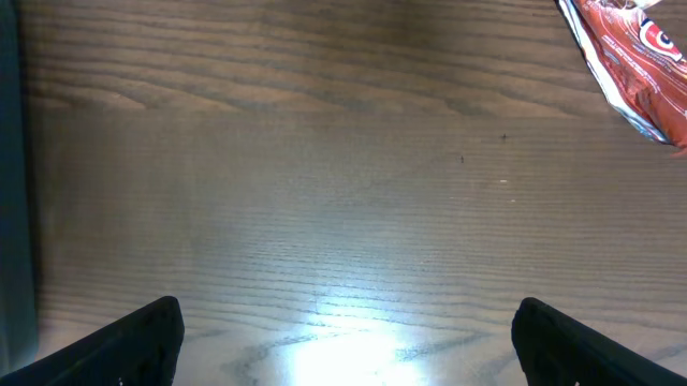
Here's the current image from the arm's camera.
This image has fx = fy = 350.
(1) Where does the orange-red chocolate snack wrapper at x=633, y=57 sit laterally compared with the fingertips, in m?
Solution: right: 0.23
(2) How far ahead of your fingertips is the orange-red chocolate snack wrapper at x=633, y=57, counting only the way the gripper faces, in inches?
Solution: 9
